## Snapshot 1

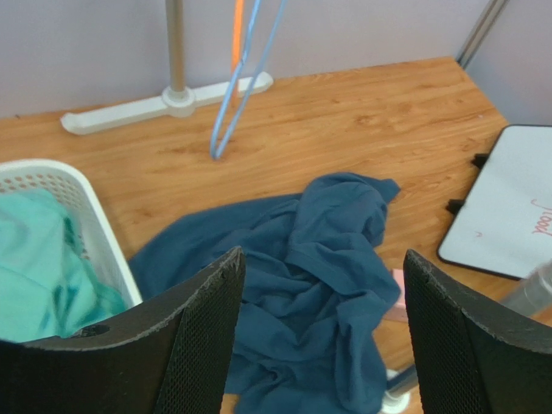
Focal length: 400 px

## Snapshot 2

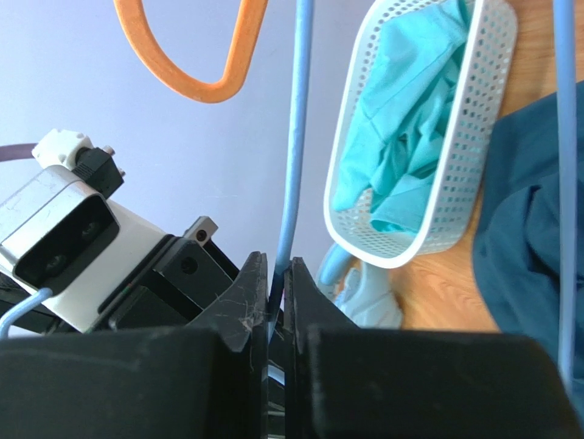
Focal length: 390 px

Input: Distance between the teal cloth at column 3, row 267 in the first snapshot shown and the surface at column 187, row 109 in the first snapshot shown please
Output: 40.1 cm
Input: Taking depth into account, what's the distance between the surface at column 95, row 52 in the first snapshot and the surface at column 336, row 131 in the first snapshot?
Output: 42.7 cm
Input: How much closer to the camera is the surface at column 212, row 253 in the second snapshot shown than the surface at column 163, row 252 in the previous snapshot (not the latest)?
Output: 37.6 cm
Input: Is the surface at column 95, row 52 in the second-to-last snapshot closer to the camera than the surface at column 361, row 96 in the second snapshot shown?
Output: No
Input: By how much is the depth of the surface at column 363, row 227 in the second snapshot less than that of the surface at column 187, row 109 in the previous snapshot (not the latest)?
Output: 15.8 cm
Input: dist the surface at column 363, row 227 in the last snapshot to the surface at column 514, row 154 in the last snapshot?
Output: 22.1 cm
